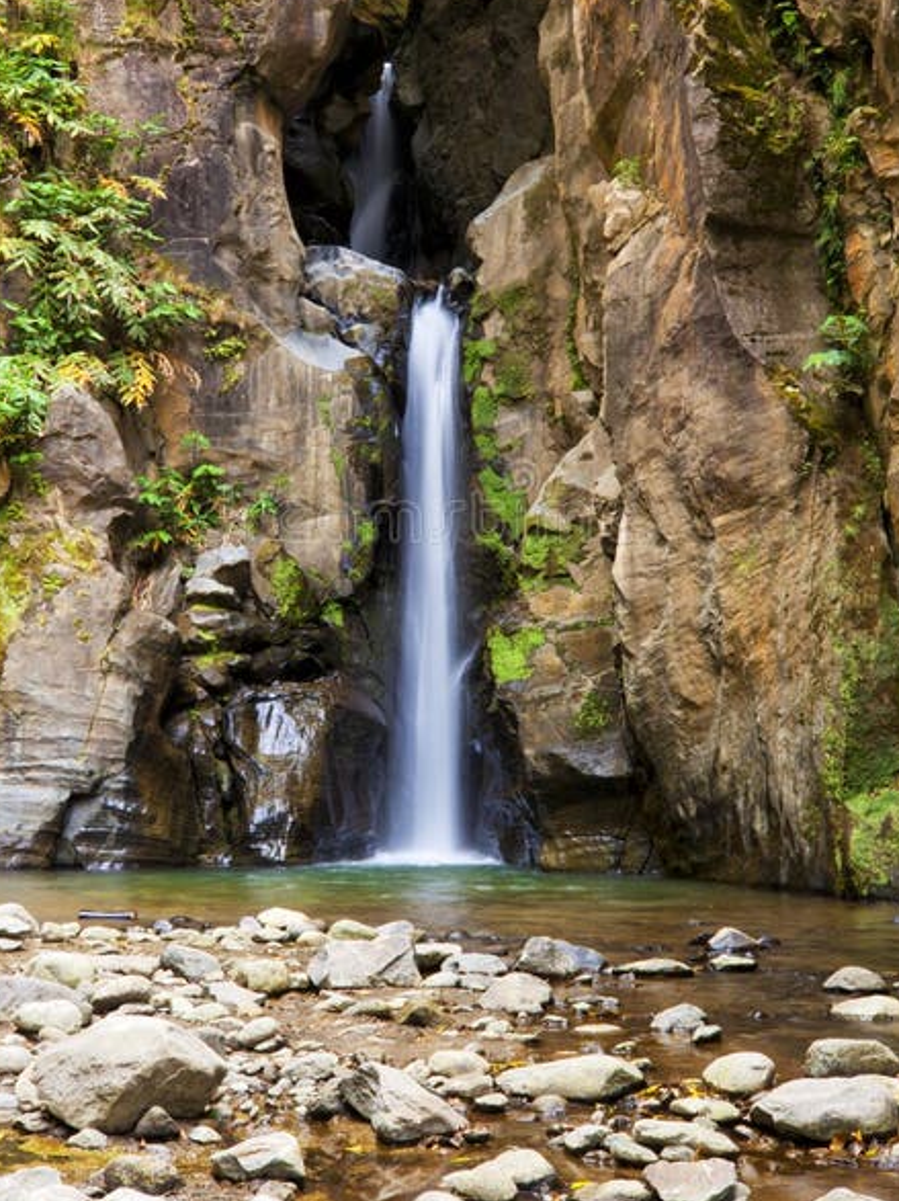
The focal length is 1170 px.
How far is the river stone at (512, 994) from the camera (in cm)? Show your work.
Endpoints: (484, 991), (552, 1003)
True size ≈ 29.8 cm
Size in the image = √((552 - 484)² + (1003 - 991)²) = 69 px
Distance from the camera = focal length · true size / size in the image = 1170 · 29.8 / 69 = 505.3 cm
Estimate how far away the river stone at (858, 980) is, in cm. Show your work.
Endpoints: (822, 985), (887, 985)
True size ≈ 29.5 cm
Size in the image = 887 - 822 = 65 px
Distance from the camera = focal length · true size / size in the image = 1170 · 29.5 / 65 = 531.0 cm
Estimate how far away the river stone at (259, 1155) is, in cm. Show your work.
Endpoints: (211, 1157), (305, 1161)
True size ≈ 25.3 cm
Size in the image = √((305 - 211)² + (1161 - 1157)²) = 94 px
Distance from the camera = focal length · true size / size in the image = 1170 · 25.3 / 94 = 314.9 cm
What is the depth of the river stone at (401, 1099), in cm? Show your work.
Endpoints: (353, 1069), (450, 1140)
True size ≈ 36.5 cm
Size in the image = √((450 - 353)² + (1140 - 1069)²) = 120 px
Distance from the camera = focal length · true size / size in the image = 1170 · 36.5 / 120 = 355.9 cm
